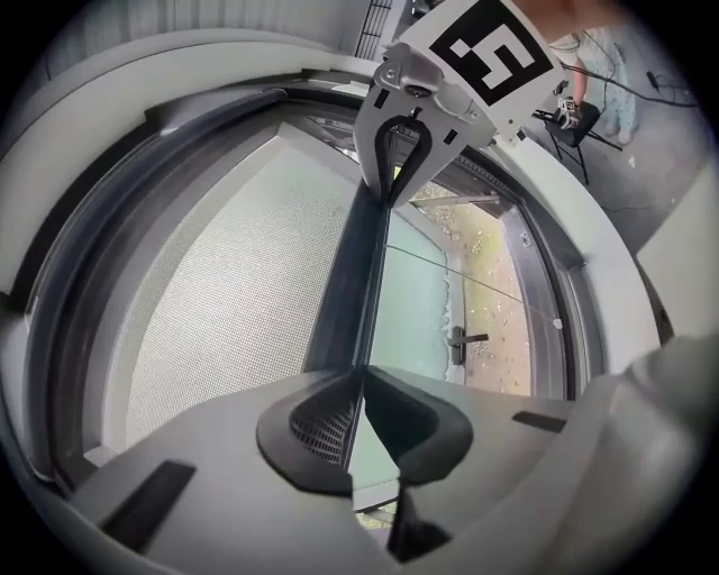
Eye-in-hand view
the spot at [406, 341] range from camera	40.3 centimetres
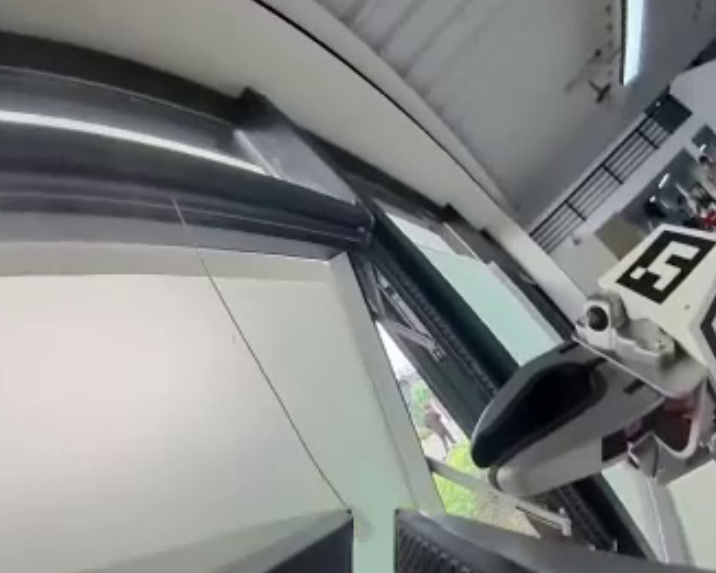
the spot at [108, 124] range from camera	68.1 centimetres
